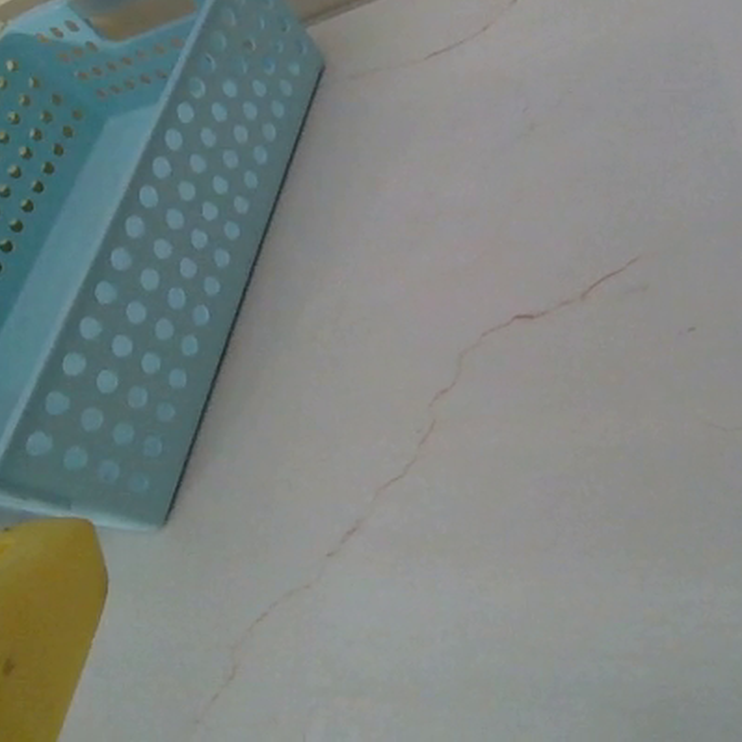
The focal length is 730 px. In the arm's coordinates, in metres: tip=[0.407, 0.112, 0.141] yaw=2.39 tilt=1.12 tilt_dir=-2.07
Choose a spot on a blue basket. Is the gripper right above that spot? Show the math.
Blue basket: at (54, 266)
Spot straight below the gripper: (676, 671)
Gap right in the picture ≈ -0.330 m
Gap up in the picture ≈ 0.231 m
Picture right, in the arm's axes = (cos(yaw), sin(yaw)) = (cos(2.39), sin(2.39)) = (-0.731, 0.683)
Picture up, in the arm's axes = (-sin(yaw), cos(yaw)) = (-0.683, -0.731)
Move = gap right · picture right + gap up · picture up = -0.330 · (-0.731, 0.683) + 0.231 · (-0.683, -0.731) = (0.083, -0.394) m
Goal = tip + move = (0.407, 0.112) + (0.083, -0.394) = (0.490, -0.282) m
Distance to move = √(0.083² + (-0.394)²) = 0.403 m
Lined up (within 0.02 m)? 0.403 ≥ 0.02, so no
